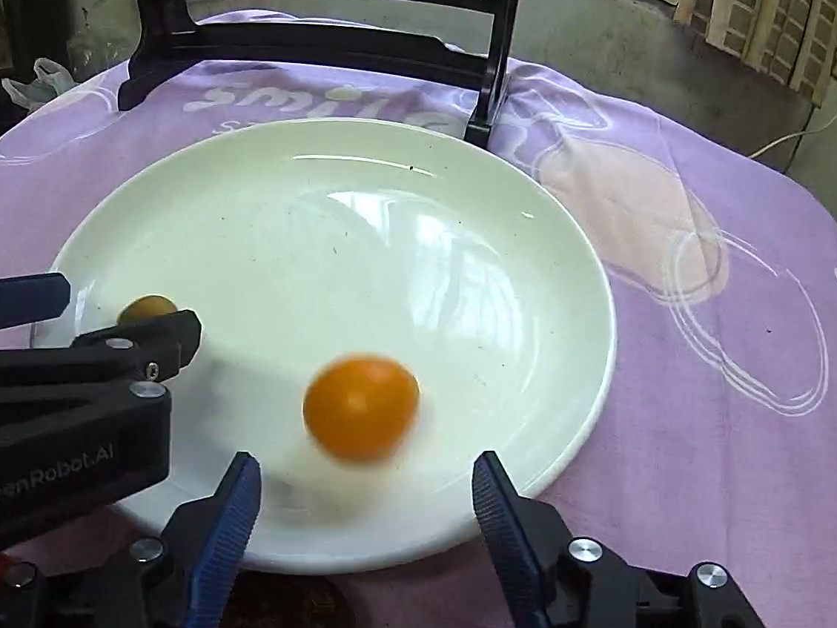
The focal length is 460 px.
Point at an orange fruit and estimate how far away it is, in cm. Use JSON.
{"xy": [359, 408], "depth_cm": 14.2}
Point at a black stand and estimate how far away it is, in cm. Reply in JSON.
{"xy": [173, 43], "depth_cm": 37.5}
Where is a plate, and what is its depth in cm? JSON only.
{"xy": [313, 240], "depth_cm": 23.2}
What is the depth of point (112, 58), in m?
1.033
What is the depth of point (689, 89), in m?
0.663
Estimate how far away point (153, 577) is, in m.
0.068
